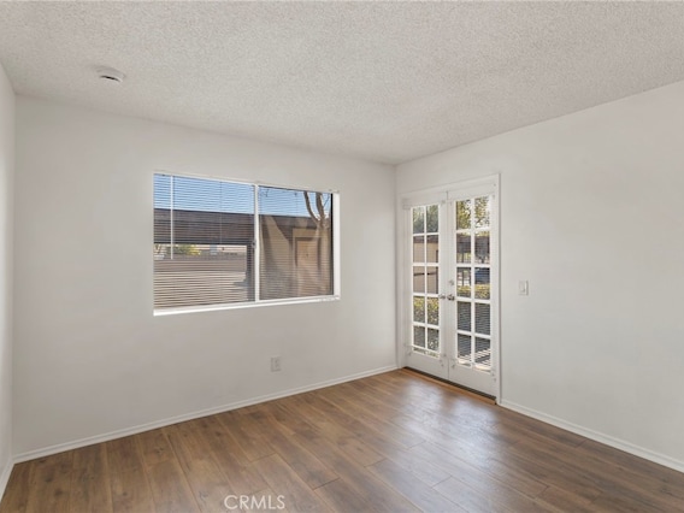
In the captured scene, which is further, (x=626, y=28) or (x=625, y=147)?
(x=625, y=147)

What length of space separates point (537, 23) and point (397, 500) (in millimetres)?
2631

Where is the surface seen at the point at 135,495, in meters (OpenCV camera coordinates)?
(-1.22, 1.41, 2.22)

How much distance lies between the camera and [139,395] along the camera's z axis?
3.01 m

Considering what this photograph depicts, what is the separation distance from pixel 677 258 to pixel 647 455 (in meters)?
1.36

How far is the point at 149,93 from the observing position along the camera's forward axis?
2.57 m

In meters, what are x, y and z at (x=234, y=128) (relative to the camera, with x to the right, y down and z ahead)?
(-0.93, -1.11, 3.25)

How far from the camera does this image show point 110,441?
2.86m

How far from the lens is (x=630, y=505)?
2.08 meters

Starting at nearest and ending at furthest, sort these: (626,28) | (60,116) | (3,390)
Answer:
(626,28), (3,390), (60,116)

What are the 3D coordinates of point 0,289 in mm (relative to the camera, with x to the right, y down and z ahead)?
(-2013, 195, 2227)

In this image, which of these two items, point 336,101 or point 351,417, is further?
point 351,417

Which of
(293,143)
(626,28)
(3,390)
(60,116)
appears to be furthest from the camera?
(293,143)

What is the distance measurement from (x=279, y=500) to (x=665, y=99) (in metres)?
3.53

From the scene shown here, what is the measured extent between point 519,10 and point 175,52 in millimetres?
1755

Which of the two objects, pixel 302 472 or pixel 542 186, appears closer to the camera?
pixel 302 472

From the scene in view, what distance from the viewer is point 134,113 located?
9.60 ft

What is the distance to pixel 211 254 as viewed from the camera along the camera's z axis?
341cm

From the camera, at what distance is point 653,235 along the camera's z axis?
2.53 m

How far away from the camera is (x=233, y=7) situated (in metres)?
1.68

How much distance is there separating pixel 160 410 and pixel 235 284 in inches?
47.2

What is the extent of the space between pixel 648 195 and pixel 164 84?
3333 mm

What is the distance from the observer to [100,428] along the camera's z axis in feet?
9.38
